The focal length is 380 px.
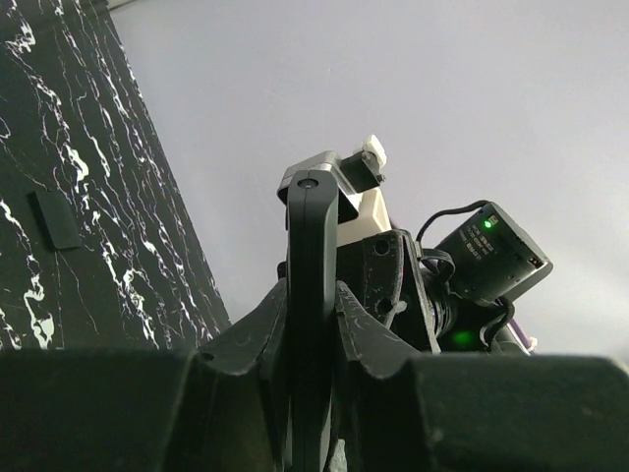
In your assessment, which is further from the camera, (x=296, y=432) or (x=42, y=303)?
(x=42, y=303)

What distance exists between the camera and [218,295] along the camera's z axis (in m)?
0.708

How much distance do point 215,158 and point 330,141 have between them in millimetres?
227

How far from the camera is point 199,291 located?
63.0 centimetres

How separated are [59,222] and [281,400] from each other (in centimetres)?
36.4

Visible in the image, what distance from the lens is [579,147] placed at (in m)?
0.719

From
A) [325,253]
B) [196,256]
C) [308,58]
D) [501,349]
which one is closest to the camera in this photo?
[325,253]

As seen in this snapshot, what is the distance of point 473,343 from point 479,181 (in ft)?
1.706

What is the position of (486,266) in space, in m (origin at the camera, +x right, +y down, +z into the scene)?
(0.113, 0.018, 0.254)

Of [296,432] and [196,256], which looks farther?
[196,256]

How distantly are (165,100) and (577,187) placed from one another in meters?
0.812

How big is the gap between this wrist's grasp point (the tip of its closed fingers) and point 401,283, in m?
0.066

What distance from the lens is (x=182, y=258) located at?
60.9 centimetres

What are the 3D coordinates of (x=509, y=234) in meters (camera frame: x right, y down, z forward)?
(0.125, -0.003, 0.245)

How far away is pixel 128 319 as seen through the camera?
1.388ft

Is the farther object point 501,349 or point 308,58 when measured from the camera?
point 308,58

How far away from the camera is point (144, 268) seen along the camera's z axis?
0.491 meters

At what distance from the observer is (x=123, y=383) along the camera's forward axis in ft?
0.107

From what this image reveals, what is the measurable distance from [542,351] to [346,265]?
0.761 metres

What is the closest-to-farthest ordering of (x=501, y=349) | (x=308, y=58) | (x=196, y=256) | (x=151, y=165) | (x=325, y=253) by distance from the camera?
1. (x=325, y=253)
2. (x=501, y=349)
3. (x=151, y=165)
4. (x=196, y=256)
5. (x=308, y=58)

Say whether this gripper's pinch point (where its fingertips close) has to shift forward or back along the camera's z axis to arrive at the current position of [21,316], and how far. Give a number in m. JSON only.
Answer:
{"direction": "forward", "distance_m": 0.145}

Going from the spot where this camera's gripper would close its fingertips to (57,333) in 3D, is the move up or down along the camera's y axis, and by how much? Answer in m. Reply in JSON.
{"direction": "down", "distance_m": 0.061}

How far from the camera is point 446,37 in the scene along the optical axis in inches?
27.51

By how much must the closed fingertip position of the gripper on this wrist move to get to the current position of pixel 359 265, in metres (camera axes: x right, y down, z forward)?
(0.025, -0.006, 0.058)

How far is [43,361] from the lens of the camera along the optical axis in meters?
0.034

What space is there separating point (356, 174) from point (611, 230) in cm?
75.7

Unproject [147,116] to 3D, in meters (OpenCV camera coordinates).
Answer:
(-0.291, -0.213, 0.660)
